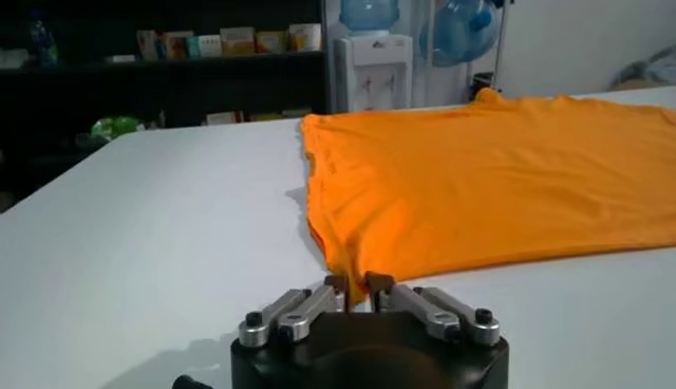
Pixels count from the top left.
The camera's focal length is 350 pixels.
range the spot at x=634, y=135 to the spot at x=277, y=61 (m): 1.57
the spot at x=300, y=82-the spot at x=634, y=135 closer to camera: spot at x=634, y=135
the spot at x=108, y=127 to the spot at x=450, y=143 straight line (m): 1.65
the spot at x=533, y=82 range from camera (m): 2.05
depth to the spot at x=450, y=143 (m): 0.47
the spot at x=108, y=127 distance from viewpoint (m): 1.56
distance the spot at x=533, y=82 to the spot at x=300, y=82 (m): 1.38
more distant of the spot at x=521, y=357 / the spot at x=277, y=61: spot at x=277, y=61
